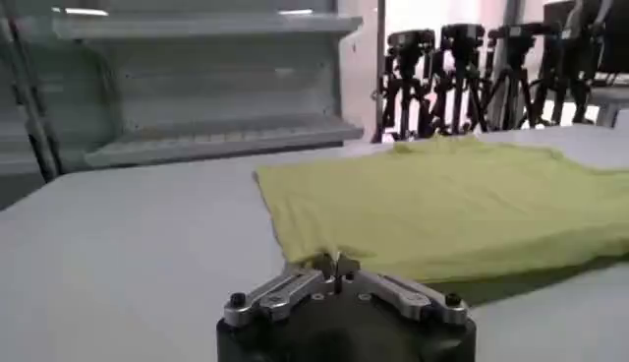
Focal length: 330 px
(1) Give me the depth of the shirt at column 462, row 198.
A) 70 cm
B) 43 cm
Solution: B
(2) What depth would a depth sensor at the camera report for pixel column 159, row 311?
A) 25 cm
B) 14 cm
C) 8 cm
Solution: A
(3) Could you figure out which of pixel column 295, row 117 and pixel column 73, row 268 is farther away?
A) pixel column 73, row 268
B) pixel column 295, row 117
Solution: B
(4) Tell me how far into the scene pixel column 339, row 27 sits, measured from the camera.
A) 376 cm
B) 198 cm
C) 104 cm
D) 54 cm
Solution: C
